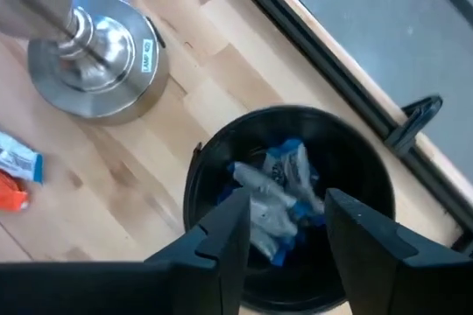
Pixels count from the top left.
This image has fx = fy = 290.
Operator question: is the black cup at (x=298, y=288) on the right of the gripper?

yes

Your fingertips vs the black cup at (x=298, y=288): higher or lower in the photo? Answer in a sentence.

The fingertips are higher in the photo.

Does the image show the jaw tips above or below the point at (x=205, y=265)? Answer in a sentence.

The jaw tips appear above the point at (x=205, y=265) in the image.

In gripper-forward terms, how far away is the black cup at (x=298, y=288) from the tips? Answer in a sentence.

The along-axis distance from the fingertips to the black cup at (x=298, y=288) works out to 8 centimeters.

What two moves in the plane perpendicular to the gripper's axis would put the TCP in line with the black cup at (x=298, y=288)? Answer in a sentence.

Aligning the claw with the black cup at (x=298, y=288) in the gripper frame takes 1 centimeter to the right and 12 centimeters down.

